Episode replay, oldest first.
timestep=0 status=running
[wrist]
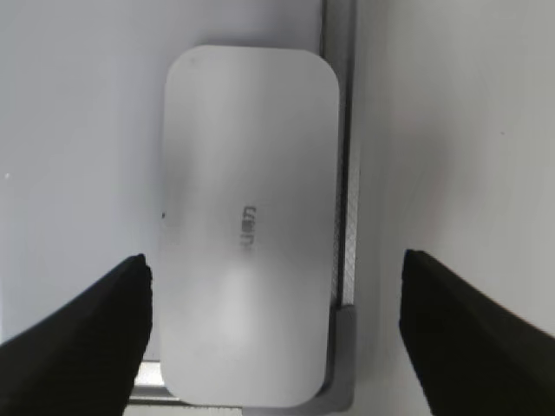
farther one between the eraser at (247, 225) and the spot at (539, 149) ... The spot at (539, 149).
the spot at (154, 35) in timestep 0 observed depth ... 0.176 m.
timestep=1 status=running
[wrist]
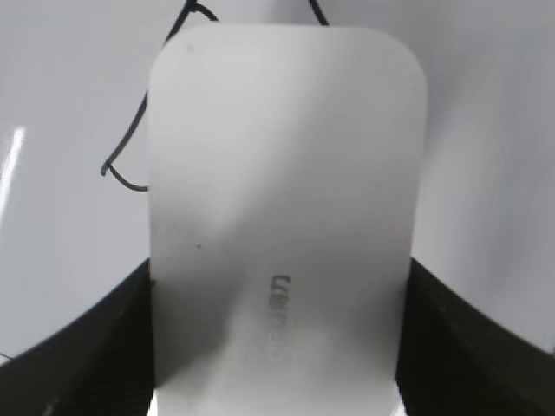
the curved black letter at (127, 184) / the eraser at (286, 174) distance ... 0.138 m.
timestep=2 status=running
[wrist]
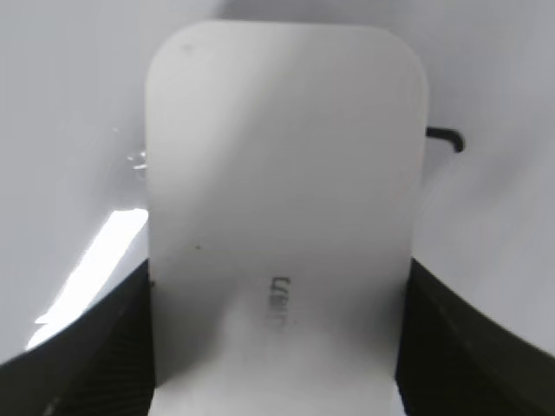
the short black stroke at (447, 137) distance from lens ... 0.159 m.
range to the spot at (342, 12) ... 0.143 m.
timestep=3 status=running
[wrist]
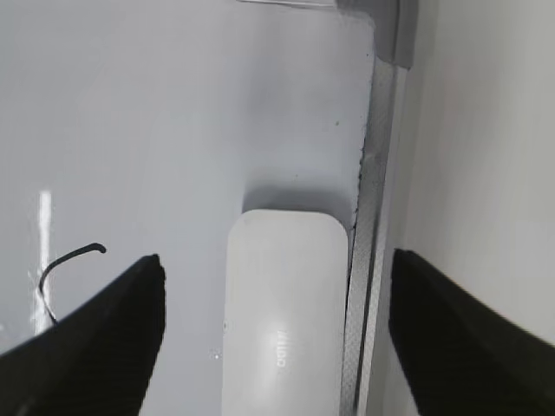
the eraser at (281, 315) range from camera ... 0.246 m.
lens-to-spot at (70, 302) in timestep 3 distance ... 0.257 m.
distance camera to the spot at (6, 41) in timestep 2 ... 0.139 m.
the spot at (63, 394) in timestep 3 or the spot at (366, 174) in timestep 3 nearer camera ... The spot at (63, 394) in timestep 3.
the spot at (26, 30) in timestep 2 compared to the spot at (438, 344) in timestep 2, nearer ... The spot at (438, 344) in timestep 2.
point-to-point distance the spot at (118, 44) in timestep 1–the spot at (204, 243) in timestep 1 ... 0.143 m.
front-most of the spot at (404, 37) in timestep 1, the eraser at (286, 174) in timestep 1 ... The eraser at (286, 174) in timestep 1.
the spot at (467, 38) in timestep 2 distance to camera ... 0.149 m.
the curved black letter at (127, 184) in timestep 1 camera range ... 0.212 m.
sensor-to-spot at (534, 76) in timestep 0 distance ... 0.184 m.
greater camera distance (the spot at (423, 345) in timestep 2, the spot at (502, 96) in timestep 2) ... The spot at (502, 96) in timestep 2.
